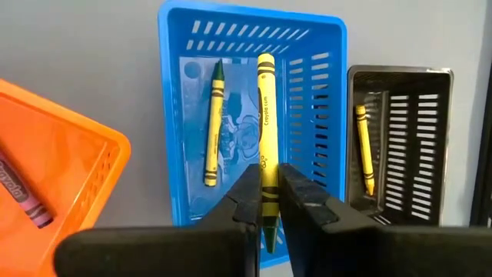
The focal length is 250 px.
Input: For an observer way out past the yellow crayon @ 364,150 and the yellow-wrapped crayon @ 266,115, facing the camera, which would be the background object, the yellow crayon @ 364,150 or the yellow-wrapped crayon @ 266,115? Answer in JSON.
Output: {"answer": "the yellow-wrapped crayon"}
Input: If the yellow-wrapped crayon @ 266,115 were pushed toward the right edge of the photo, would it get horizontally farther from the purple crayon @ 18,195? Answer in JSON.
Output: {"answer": "yes"}
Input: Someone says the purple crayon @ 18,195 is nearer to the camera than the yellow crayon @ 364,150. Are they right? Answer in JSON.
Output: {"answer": "yes"}
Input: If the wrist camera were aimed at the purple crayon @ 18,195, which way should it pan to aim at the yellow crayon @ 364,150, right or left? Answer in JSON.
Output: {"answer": "right"}
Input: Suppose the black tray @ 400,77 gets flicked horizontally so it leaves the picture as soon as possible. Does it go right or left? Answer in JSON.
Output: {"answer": "right"}
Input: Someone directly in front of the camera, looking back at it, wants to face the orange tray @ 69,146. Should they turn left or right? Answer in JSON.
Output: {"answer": "right"}
